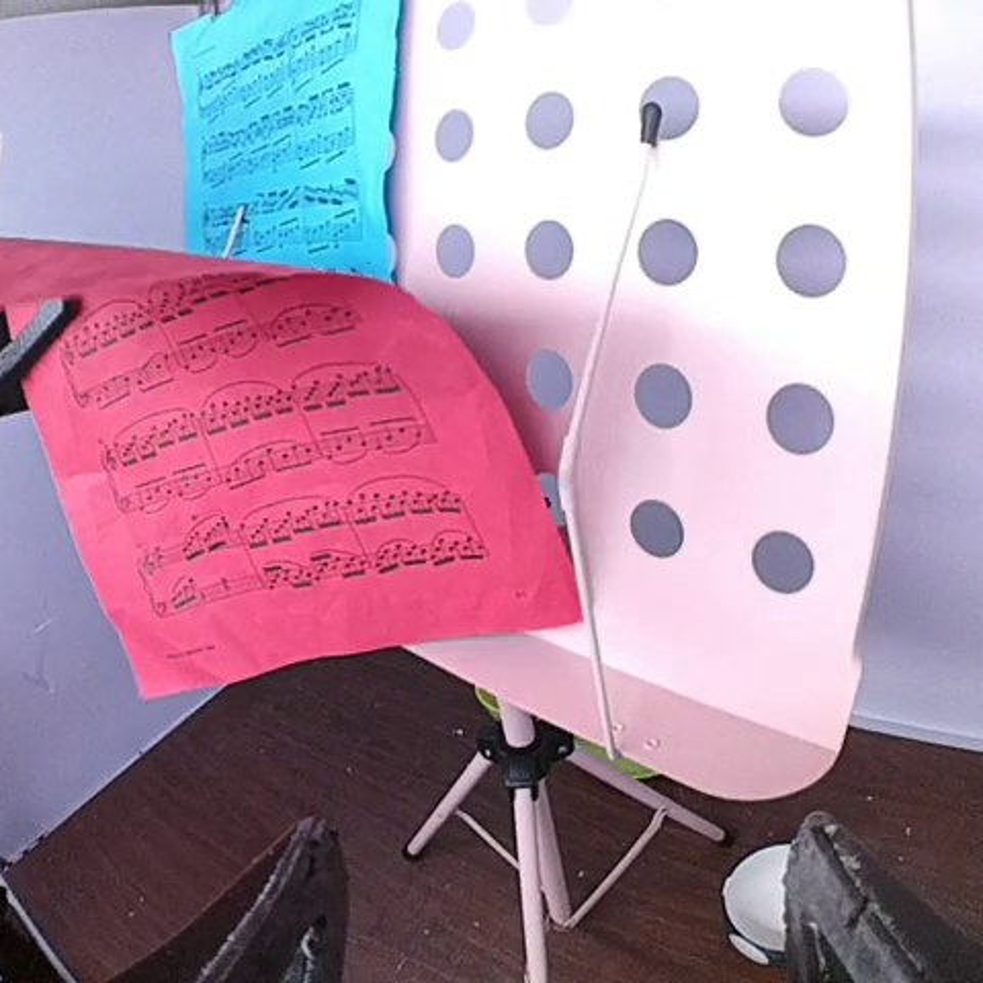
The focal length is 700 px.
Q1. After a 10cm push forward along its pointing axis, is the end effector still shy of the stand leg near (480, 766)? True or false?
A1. True

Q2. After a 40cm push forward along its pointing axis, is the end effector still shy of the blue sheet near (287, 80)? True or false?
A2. False

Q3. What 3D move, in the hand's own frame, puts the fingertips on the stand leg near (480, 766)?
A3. 5.3cm to the left, 28.0cm down and 28.2cm forward

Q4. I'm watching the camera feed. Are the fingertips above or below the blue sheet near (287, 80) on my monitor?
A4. Below

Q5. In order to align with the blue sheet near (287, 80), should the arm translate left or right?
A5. Left

